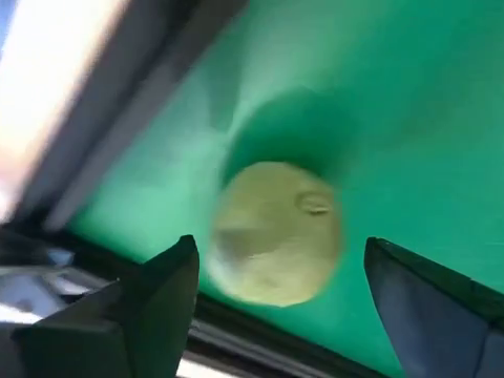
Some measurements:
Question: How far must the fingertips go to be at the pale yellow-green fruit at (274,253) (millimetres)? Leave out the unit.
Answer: 6

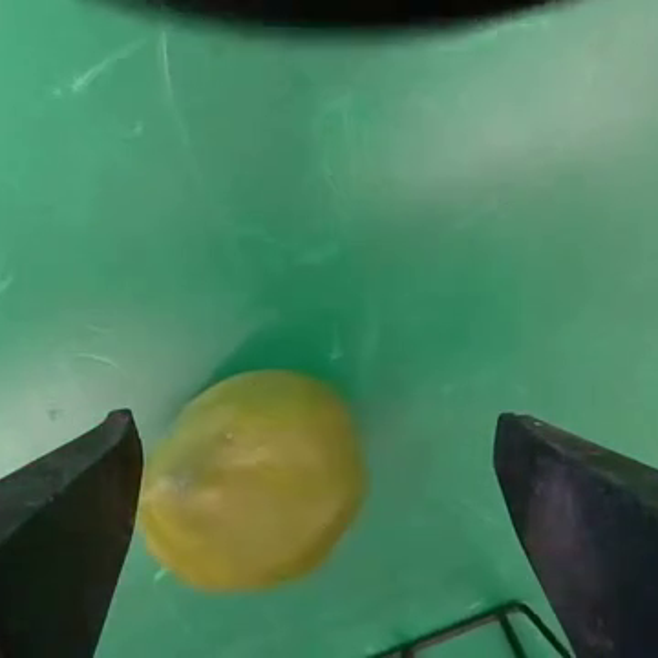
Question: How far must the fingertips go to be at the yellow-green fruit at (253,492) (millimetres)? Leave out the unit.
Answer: 21

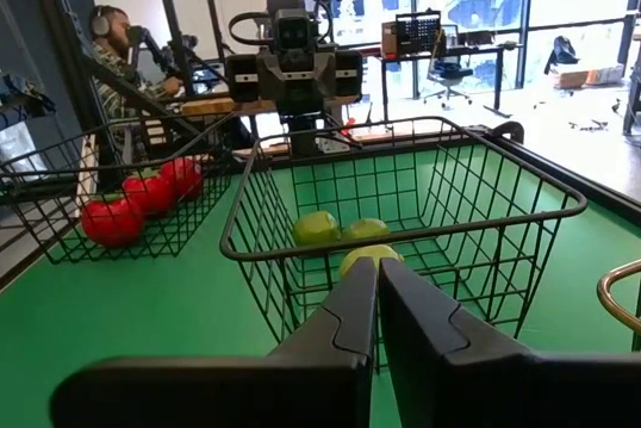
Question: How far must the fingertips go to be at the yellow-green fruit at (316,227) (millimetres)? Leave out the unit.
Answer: 318

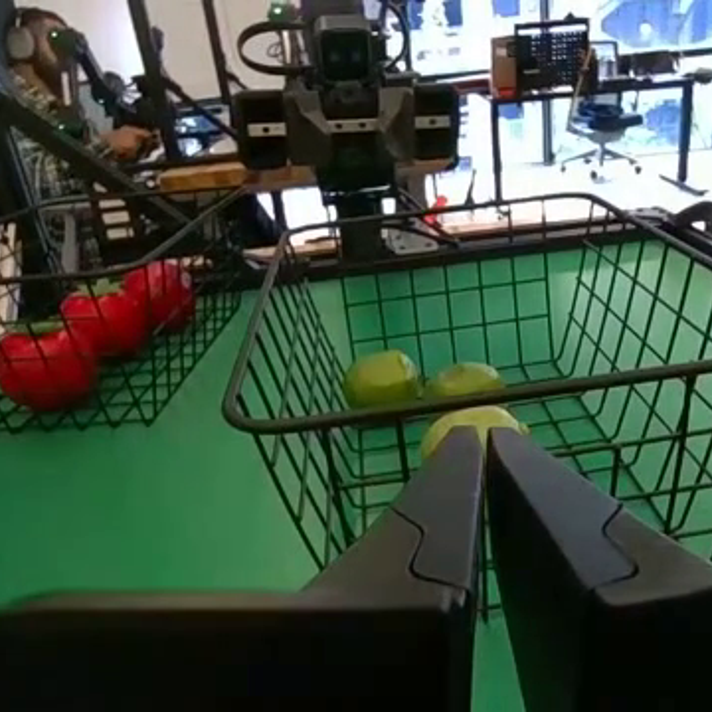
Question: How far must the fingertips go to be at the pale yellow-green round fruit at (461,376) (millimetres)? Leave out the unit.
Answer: 301

